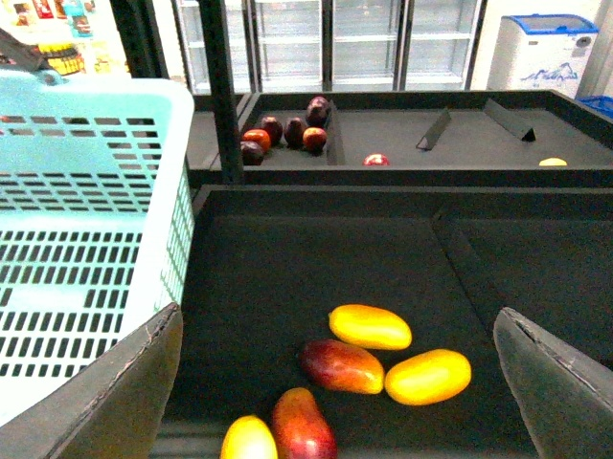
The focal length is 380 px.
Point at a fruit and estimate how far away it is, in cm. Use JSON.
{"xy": [433, 377], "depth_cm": 49.3}
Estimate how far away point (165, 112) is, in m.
0.36
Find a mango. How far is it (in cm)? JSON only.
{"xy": [369, 327], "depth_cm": 56.9}
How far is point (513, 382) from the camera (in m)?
0.09
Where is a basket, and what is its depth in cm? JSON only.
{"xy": [97, 224], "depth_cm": 47.9}
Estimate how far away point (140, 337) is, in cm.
8.2
